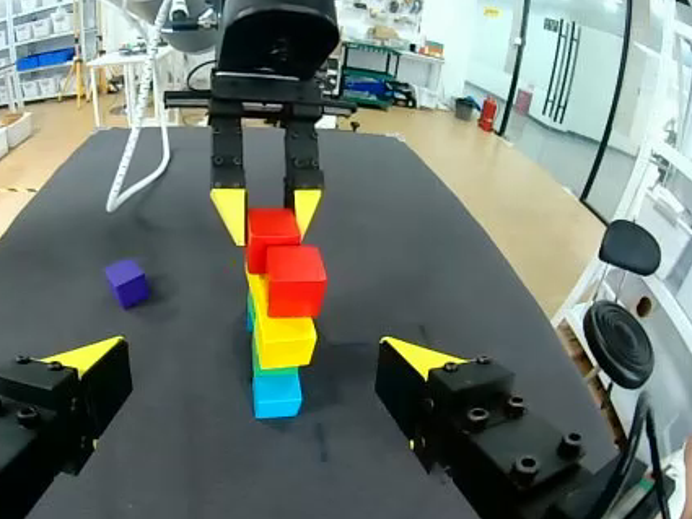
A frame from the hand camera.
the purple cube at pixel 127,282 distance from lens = 25.5 centimetres.
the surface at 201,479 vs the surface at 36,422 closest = The surface at 36,422.
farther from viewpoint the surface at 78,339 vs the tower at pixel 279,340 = The surface at 78,339.
